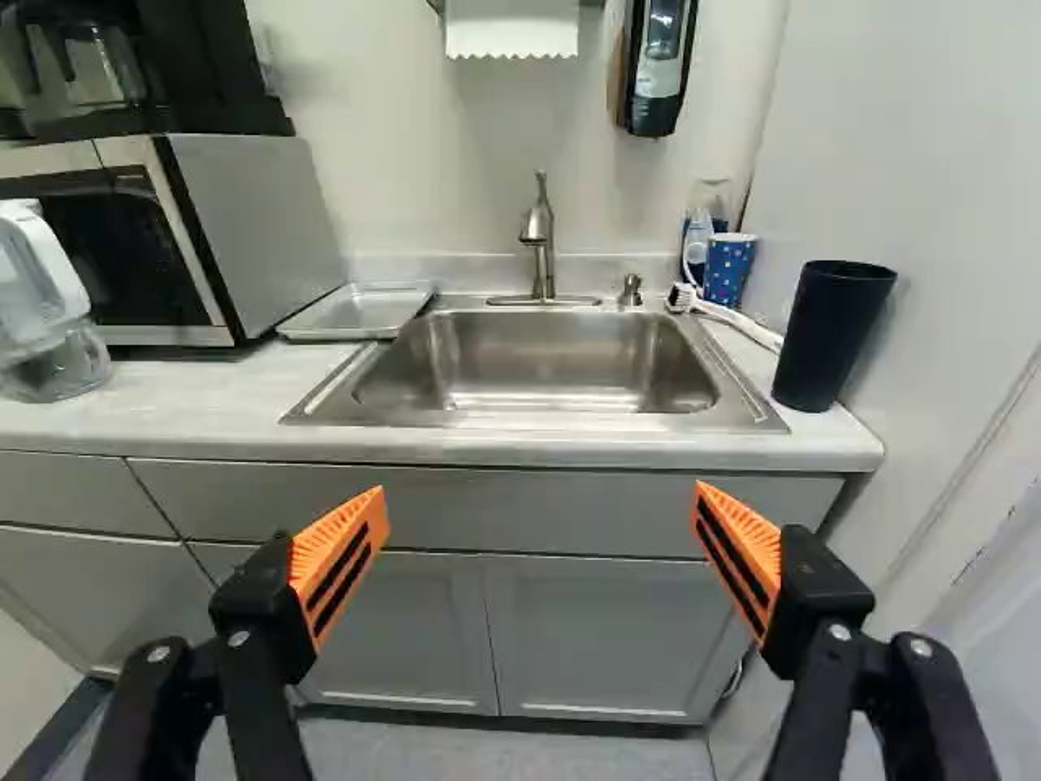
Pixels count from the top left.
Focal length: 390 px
* **the blue dotted cup located at <727, 270> physical width:** 0.084 metres
* **the blue dotted cup located at <727, 270> span:** 0.136 metres
* **real distance the shallow metal tray located at <360, 309> to the microwave located at <244, 230>:** 0.252 metres
* **the black cup located at <831, 334> major axis length:** 0.184 metres
